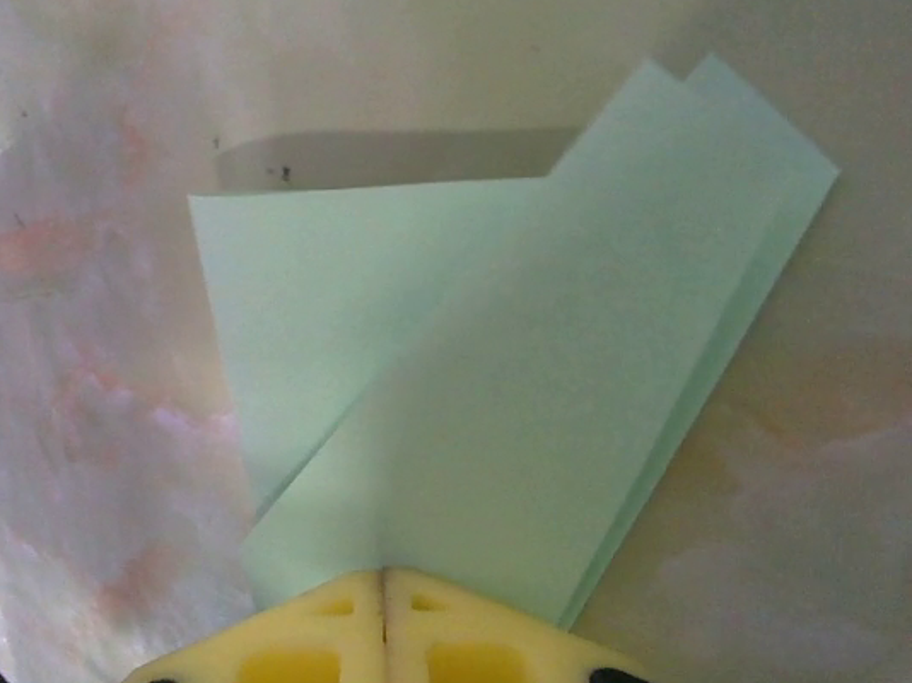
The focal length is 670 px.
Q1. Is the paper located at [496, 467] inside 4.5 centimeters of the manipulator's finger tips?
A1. yes

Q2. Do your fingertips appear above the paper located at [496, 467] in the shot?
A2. no

